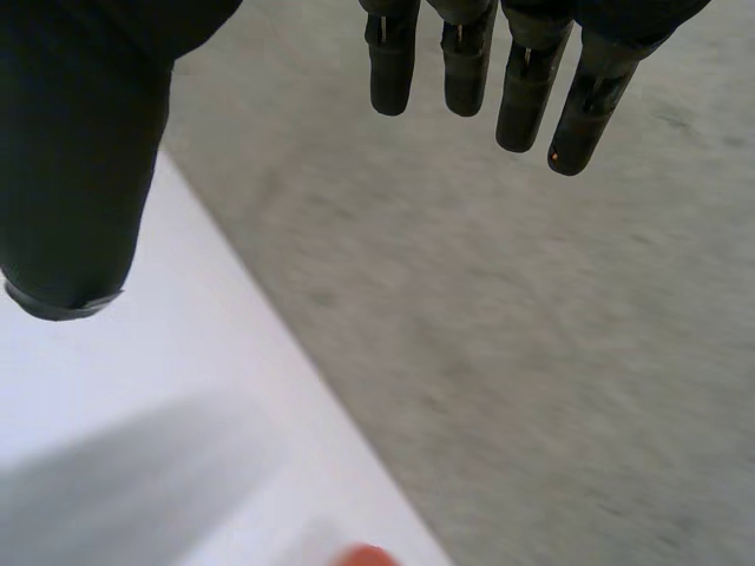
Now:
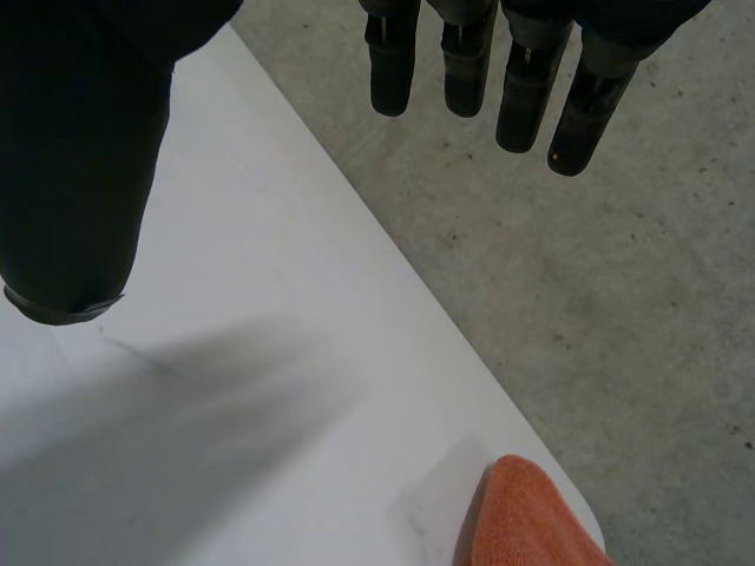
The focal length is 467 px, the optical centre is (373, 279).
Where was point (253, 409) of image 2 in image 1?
out of view
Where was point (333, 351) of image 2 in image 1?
[144, 436]
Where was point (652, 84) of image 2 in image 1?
[514, 155]
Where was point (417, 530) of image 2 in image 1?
out of view
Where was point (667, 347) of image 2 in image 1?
[531, 410]
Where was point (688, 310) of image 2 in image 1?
[549, 373]
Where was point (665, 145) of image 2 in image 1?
[526, 213]
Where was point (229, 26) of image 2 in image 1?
hidden
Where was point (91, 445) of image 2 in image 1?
out of view
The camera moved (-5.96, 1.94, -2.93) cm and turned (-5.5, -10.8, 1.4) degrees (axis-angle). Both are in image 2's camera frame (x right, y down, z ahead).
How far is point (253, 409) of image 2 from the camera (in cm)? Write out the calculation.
Same point in image 1: out of view, so can't triangulate
Depth by eye ≈ 27.4 cm
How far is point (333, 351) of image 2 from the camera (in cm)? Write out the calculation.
Same point in image 1: (144, 436)
Lens distortion: small
Without the rotation = (144, 436) rotated by (5.5, 10.8, -1.4) degrees = (252, 383)
Disparity in x = 252 - 333 = -81 px
Pixels from centre = 252 - 373 = -121 px
Depth = (focal length · move right - pixels from centre · move ahead) / disparity = (467 · (-5.96) - (-121) · (-2.93)) / (-81) = (-2783.32 - 354.53) / (-81) = -3137.85 / (-81) = 38.7 cm
